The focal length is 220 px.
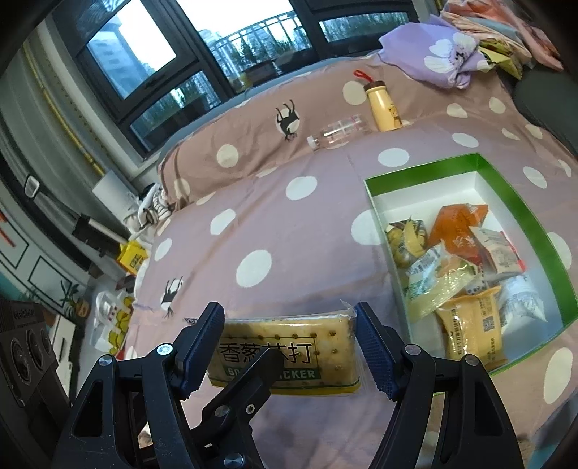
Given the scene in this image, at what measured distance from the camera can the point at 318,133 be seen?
1.752 feet

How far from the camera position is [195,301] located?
0.370 m

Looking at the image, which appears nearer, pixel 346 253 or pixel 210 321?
pixel 210 321

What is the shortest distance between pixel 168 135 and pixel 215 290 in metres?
1.219

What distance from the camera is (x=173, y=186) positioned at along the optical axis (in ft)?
2.105

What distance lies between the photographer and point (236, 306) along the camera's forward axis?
13.04 inches

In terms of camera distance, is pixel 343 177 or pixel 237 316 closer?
pixel 237 316

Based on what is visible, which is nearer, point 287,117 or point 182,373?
point 182,373

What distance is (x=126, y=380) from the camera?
0.053 meters

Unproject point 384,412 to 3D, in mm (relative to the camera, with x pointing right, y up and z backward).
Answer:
(97, -166, -161)

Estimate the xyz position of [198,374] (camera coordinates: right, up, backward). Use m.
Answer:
(-0.035, -0.050, -0.072)

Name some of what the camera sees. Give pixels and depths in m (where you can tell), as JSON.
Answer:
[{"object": "snacks", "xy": [455, 260], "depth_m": 0.171}, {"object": "bedspread", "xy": [289, 231], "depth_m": 0.385}, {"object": "green box", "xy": [520, 202]}]

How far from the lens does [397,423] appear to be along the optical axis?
41 millimetres

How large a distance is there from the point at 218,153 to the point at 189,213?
7.65 inches

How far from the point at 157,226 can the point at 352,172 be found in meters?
0.626

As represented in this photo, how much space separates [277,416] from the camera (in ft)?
0.660

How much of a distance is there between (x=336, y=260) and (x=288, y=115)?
17.09 inches

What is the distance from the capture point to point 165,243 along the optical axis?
0.548 meters
